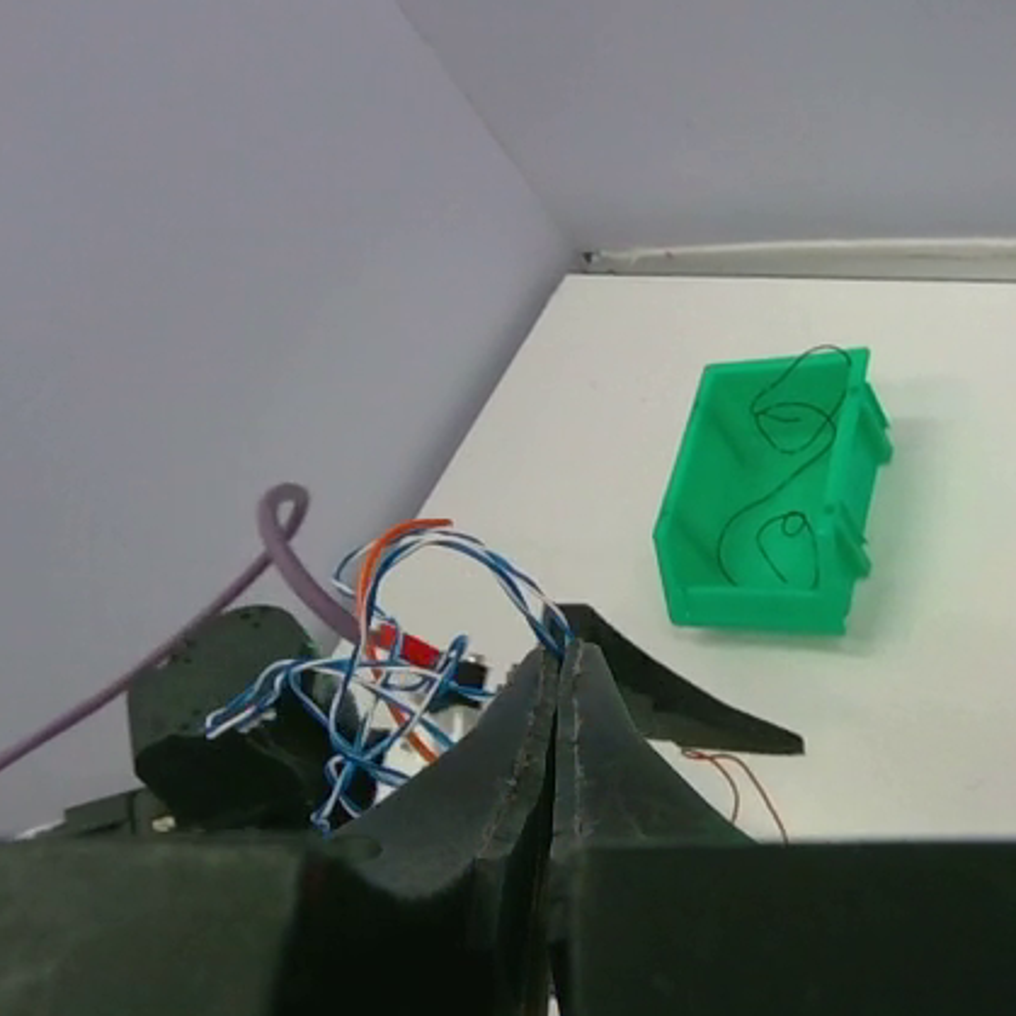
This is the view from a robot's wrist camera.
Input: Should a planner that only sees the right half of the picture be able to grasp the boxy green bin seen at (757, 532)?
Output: yes
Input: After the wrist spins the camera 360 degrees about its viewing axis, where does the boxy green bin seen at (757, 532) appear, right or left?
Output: right
